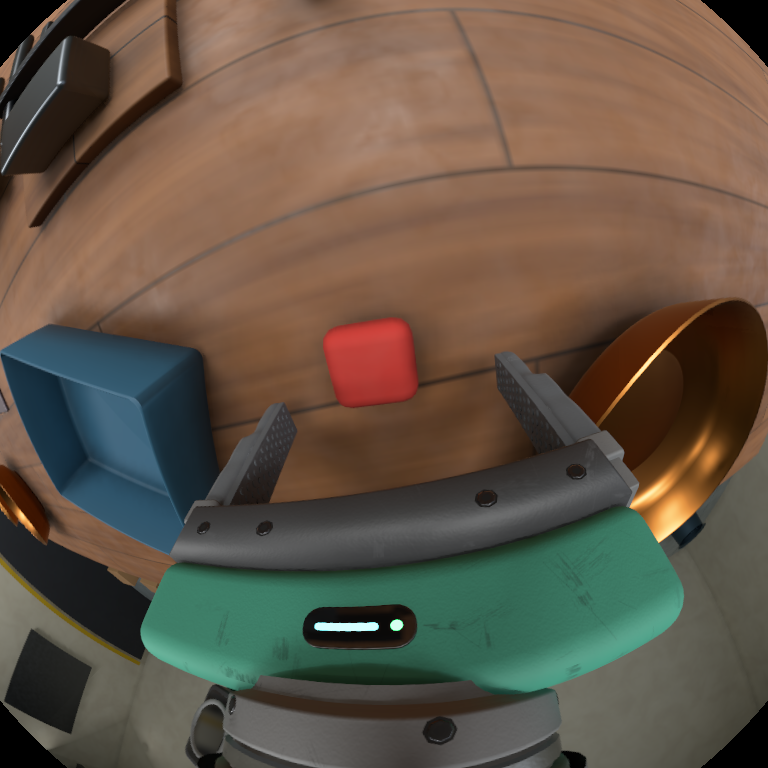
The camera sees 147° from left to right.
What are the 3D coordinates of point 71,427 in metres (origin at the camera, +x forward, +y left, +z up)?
(0.206, 0.357, -0.050)

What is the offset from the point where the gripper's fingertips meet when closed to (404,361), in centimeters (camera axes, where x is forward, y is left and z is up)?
(0.5, -0.8, 1.8)

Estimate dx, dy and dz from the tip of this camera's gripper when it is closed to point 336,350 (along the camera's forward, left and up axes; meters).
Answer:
(0.002, 0.028, 0.023)

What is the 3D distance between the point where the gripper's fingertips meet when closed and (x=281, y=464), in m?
0.064

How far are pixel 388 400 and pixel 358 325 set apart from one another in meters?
0.045

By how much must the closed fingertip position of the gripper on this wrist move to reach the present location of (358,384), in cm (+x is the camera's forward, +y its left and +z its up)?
(1.1, 1.7, 0.5)

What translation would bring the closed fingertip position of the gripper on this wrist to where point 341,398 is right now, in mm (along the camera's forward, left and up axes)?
(16, 27, -3)

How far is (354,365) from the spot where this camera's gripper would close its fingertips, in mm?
25

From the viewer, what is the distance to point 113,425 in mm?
208

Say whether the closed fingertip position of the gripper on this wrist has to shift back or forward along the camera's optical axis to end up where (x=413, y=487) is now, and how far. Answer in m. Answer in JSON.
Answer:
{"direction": "back", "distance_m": 0.089}

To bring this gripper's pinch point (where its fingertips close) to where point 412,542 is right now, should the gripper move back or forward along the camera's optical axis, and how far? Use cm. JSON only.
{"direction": "back", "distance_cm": 10.2}

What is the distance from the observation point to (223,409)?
0.653ft

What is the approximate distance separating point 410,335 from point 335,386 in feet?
0.166

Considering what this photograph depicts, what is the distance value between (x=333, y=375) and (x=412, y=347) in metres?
0.046

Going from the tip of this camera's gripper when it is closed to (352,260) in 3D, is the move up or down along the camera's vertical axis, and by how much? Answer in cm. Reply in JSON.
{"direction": "up", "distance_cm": 7.3}

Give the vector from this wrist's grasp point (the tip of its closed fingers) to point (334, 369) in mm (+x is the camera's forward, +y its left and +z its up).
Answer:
(8, 30, 14)

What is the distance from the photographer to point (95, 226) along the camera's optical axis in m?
0.128

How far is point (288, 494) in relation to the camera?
23.8cm

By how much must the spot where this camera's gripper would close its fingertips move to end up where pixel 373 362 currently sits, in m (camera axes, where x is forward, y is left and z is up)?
(0.004, 0.008, 0.017)

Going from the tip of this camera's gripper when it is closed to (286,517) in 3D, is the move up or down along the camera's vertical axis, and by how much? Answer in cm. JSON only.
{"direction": "down", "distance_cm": 2.6}
